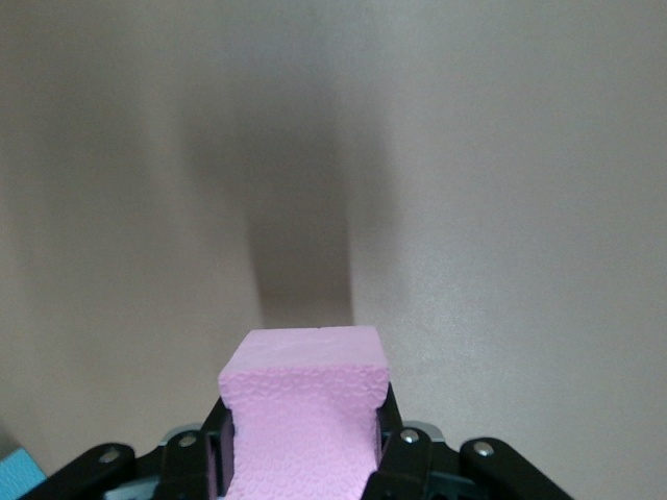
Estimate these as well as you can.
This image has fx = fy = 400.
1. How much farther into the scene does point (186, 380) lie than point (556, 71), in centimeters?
4
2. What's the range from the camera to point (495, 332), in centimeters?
27
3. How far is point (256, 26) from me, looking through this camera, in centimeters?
27
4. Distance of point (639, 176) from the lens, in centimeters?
25
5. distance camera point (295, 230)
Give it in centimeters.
28
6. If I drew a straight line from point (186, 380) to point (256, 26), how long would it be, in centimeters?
25
